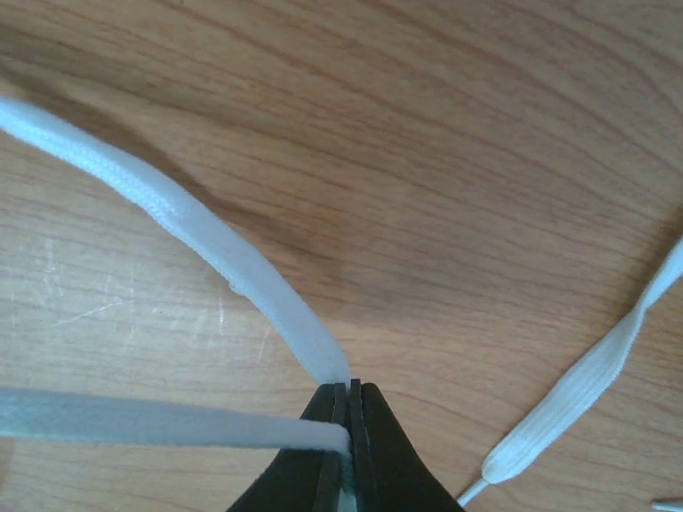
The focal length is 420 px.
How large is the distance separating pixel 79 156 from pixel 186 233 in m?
0.027

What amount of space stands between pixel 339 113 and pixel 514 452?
122 mm

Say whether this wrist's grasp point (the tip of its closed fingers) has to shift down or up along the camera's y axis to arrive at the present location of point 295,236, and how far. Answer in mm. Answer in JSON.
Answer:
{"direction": "up", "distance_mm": 39}

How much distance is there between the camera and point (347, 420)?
0.251 ft

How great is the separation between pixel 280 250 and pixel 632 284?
10.4 centimetres

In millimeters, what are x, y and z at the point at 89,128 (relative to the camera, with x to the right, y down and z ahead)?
(-55, -28, 91)

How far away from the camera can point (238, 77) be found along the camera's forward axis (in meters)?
0.090

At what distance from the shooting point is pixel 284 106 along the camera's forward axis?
0.094m

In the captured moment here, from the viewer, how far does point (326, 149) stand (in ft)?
0.323

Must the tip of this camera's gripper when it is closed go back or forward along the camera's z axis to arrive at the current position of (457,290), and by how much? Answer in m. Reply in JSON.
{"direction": "forward", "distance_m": 0.022}

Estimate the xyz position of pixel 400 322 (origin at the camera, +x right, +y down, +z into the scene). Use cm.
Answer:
(1.7, 1.9, 11.9)

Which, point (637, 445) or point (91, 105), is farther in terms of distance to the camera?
point (637, 445)

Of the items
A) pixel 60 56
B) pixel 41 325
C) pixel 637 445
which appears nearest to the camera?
pixel 60 56

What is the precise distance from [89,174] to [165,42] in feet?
0.112

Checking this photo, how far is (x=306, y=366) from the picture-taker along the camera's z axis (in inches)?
4.30

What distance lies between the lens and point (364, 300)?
115 mm

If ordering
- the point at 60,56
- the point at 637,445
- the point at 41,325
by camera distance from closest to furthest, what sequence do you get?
the point at 60,56, the point at 41,325, the point at 637,445

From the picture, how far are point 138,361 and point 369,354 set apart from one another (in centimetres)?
6.4

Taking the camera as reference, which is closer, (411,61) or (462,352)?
(411,61)

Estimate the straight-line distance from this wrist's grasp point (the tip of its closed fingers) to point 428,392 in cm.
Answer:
4.4

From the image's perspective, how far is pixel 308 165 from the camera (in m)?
0.099

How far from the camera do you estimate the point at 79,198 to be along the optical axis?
0.096 meters

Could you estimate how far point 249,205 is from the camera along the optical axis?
101 millimetres

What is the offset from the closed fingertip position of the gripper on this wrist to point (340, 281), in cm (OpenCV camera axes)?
(-0.1, -2.7, 1.6)

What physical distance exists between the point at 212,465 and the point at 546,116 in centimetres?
13.8

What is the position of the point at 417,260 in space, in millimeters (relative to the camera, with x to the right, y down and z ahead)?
(20, 1, 112)
